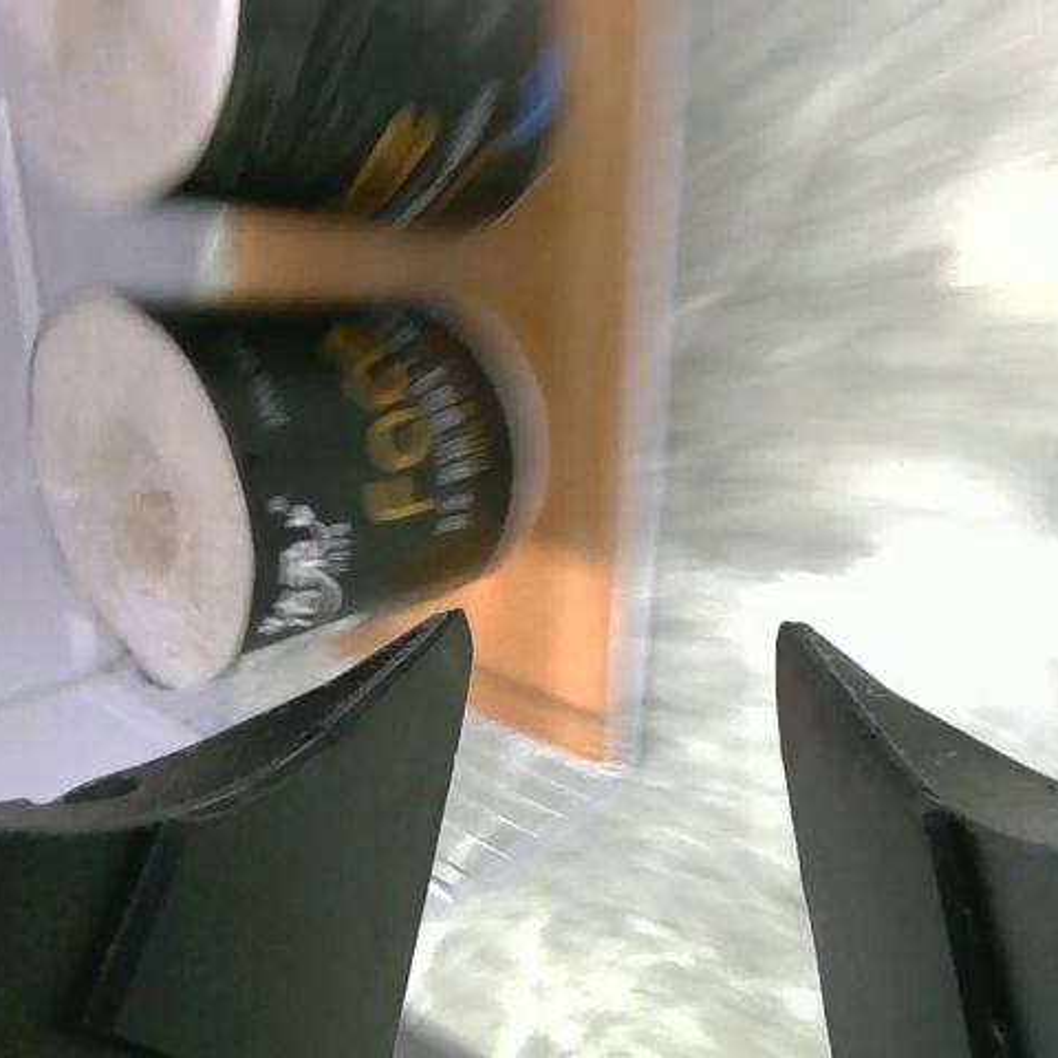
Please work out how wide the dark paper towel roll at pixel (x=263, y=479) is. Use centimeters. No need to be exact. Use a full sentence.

The real-world width of the dark paper towel roll at pixel (x=263, y=479) is close to 8 cm.

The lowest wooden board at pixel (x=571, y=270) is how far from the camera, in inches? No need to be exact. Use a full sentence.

From the viewpoint of this photo, the lowest wooden board at pixel (x=571, y=270) is 10 in away.

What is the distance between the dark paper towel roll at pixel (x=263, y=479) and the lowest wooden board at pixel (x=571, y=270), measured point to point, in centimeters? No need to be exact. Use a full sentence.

Taking depth into account, the dark paper towel roll at pixel (x=263, y=479) and the lowest wooden board at pixel (x=571, y=270) are 11 cm apart.

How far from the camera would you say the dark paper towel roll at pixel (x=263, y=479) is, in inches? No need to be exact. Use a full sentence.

The estimated depth of the dark paper towel roll at pixel (x=263, y=479) from the camera is 8 in.

